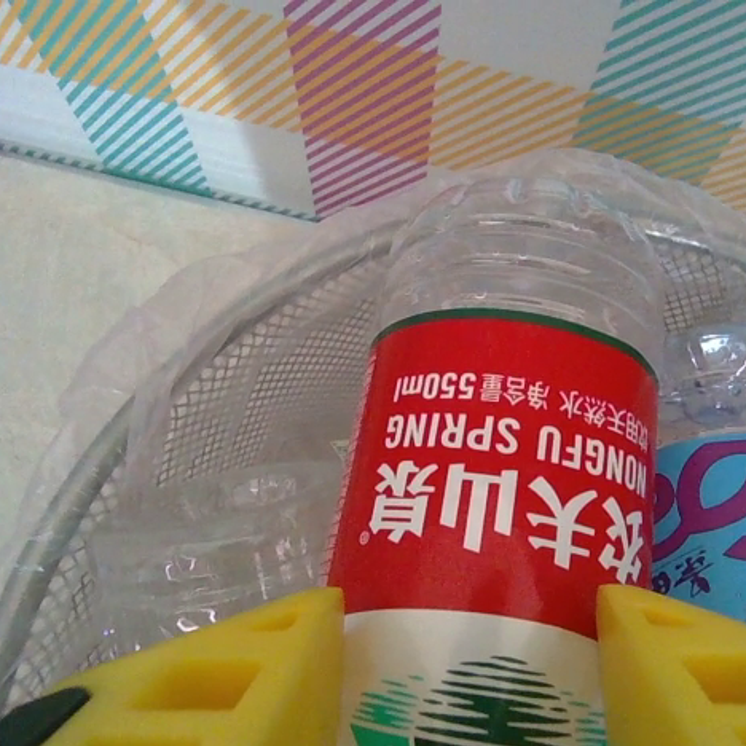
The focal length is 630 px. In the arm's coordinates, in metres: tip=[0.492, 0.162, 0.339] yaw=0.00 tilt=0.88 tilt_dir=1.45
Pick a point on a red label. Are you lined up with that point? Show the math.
Red label: pixel (506, 480)
Where the gripper would land if it went straight down: (469, 620)
Gap right in the image ≈ 0.005 m
Gap up in the image ≈ 0.020 m
Image right, in the arm's axes = (cos(yaw), sin(yaw)) = (cos(0.00), sin(0.00)) = (1.000, 0.000)
Image up, in the arm's axes = (-sin(yaw), cos(yaw)) = (0.000, 1.000)
Move = gap right × image right + gap up × image up = 0.005 × (1.000, 0.000) + 0.020 × (0.000, 1.000) = (0.005, 0.020) m
Target = tip + move = (0.492, 0.162) + (0.005, 0.020) = (0.497, 0.182) m
Length of the move = √(0.005² + 0.020²) = 0.021 m
Lined up (within 0.02 m)? 0.021 ≥ 0.02, so no
